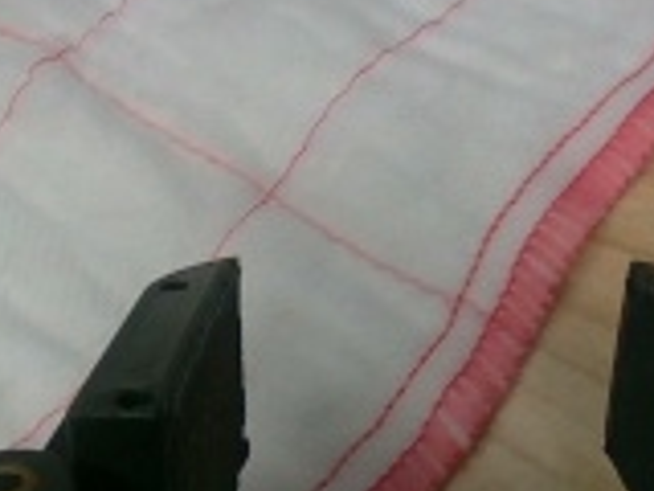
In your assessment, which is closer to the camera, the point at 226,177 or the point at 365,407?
the point at 365,407

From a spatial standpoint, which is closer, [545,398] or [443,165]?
[545,398]

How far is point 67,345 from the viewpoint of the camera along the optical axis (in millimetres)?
133

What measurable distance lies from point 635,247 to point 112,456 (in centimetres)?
9.5

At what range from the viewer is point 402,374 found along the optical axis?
127 mm

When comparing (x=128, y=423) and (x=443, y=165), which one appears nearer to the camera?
(x=128, y=423)

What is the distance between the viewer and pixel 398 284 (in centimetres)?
13.5

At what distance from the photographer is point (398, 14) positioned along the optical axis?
0.547 feet

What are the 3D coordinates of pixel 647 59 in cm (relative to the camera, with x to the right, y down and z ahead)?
(5.6, -3.2, 15.7)

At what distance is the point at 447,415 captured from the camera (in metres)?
0.123

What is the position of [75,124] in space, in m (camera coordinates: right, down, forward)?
(-0.044, -0.021, 0.157)

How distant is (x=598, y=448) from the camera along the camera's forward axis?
11.9cm

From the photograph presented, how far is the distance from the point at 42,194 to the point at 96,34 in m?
0.037

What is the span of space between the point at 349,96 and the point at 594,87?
4.2cm

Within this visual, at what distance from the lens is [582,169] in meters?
0.144

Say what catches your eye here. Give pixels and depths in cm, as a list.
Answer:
- hem (500,358): 12.7 cm

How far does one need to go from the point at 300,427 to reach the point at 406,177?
0.152ft

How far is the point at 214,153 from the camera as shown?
151 mm
